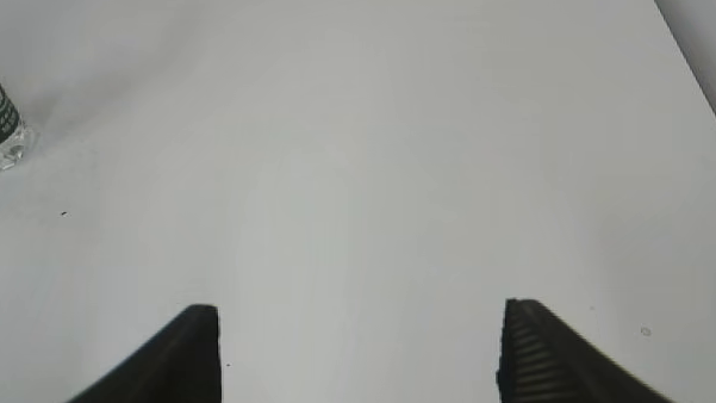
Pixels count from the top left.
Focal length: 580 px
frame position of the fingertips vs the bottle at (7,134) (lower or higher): lower
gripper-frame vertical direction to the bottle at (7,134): down
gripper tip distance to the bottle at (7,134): 40 centimeters
